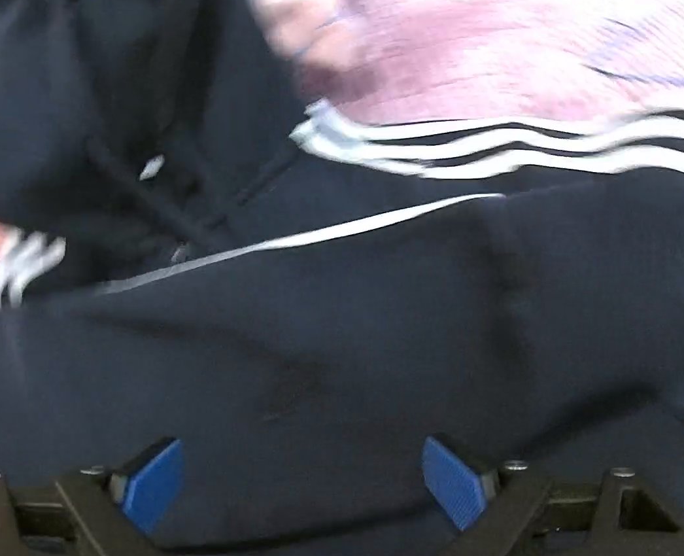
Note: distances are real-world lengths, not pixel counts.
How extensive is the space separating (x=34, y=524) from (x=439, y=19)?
0.49 m

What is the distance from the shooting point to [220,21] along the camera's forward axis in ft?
0.94

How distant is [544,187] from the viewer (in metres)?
0.23

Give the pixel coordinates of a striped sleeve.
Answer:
(596,150)

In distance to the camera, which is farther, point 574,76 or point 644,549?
point 574,76

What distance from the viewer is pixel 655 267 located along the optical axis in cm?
18.1

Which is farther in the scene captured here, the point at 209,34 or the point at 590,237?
the point at 209,34

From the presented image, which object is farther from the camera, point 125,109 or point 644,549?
point 125,109

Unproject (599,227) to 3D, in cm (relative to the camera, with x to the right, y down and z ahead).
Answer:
(11.8, -2.5, 19.9)

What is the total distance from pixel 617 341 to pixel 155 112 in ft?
0.97

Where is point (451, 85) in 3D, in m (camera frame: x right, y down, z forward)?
(0.086, -0.150, 0.349)

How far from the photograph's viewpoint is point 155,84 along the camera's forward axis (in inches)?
11.35

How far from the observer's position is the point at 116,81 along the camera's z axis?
0.28 metres

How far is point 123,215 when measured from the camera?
306 millimetres

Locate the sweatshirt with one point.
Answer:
(300,340)

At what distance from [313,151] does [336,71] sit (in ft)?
0.34

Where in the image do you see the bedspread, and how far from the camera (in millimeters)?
[596,13], 363 millimeters

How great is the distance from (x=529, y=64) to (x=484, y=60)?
0.04 m

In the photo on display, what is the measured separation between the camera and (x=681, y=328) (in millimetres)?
165

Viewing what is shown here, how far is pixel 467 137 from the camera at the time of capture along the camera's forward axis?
0.902ft
